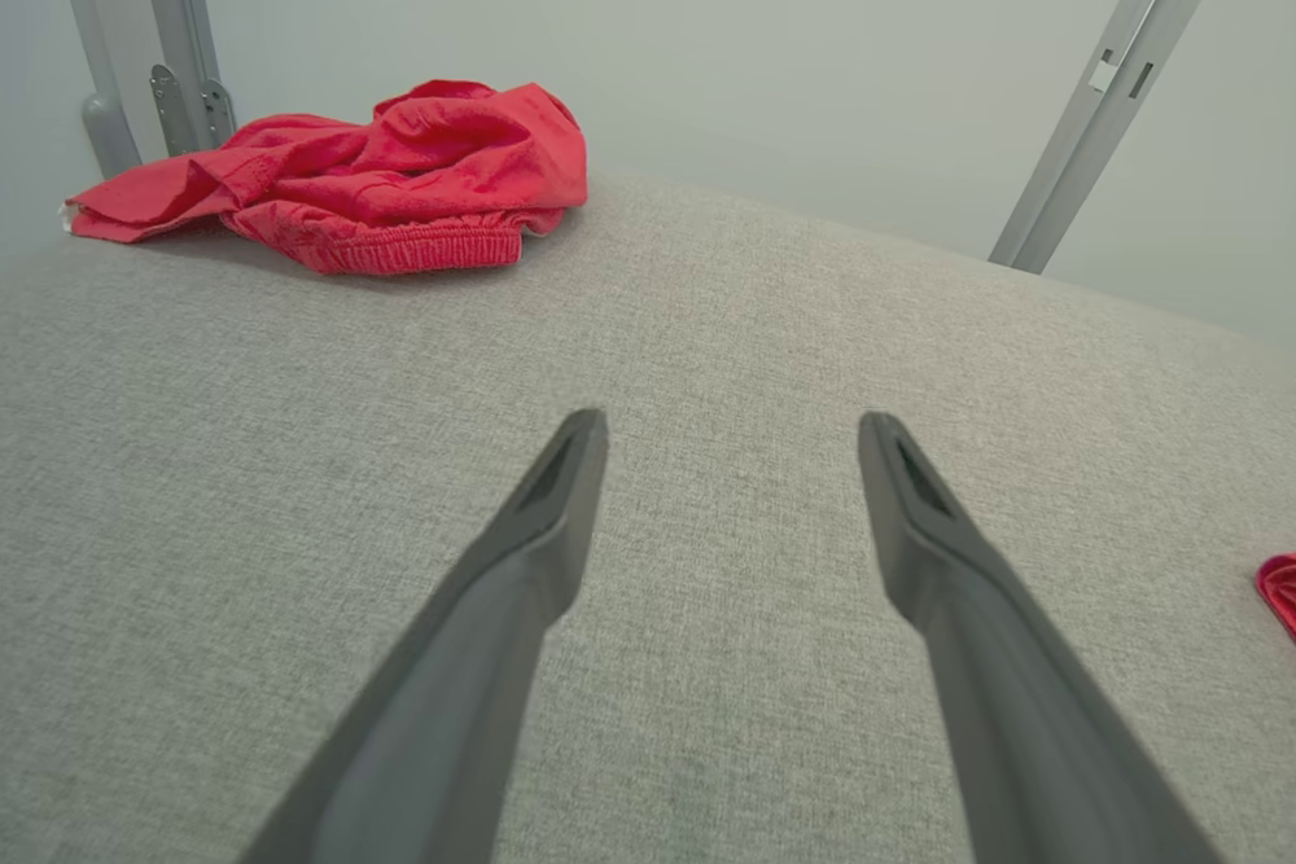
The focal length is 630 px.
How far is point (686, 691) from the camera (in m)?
0.17
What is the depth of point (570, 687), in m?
0.17
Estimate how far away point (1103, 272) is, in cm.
76.2
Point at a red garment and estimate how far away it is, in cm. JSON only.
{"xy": [410, 193], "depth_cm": 26.7}
